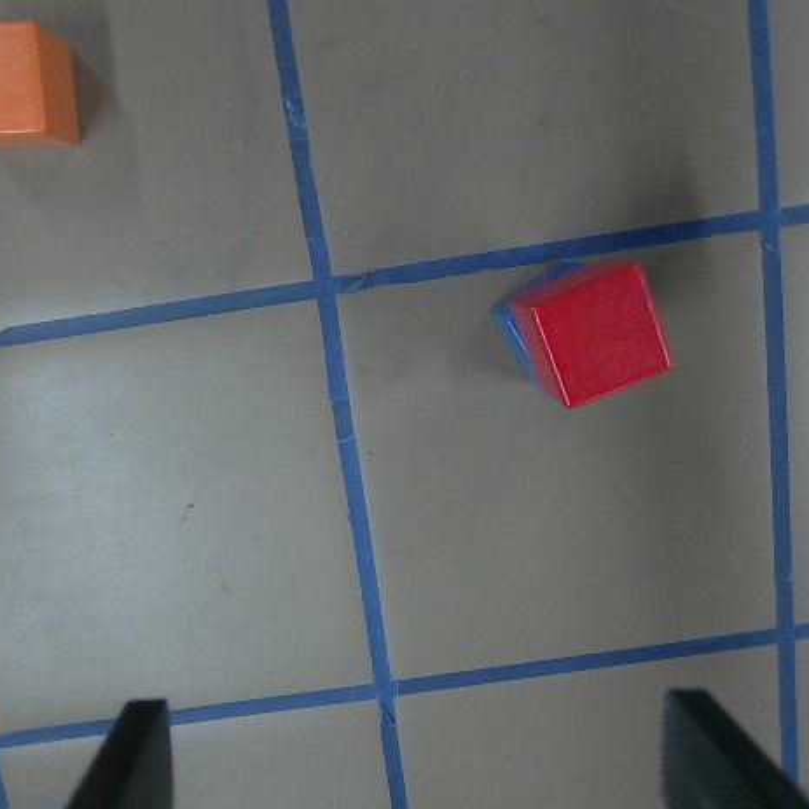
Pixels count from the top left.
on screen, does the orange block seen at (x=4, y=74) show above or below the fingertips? above
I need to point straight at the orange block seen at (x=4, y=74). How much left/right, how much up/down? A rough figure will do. left: 17 centimeters, then up: 19 centimeters
